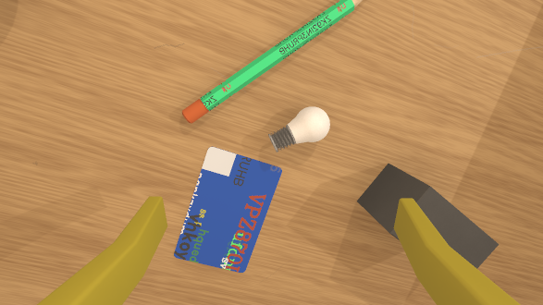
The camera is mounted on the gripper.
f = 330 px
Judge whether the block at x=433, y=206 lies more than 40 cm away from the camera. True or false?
False.
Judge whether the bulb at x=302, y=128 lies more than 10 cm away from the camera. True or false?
True.
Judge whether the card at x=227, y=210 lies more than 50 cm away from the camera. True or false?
False.
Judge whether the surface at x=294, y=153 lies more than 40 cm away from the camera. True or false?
False.
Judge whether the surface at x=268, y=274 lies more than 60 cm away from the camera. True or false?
False.
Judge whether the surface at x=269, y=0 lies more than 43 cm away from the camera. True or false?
False.
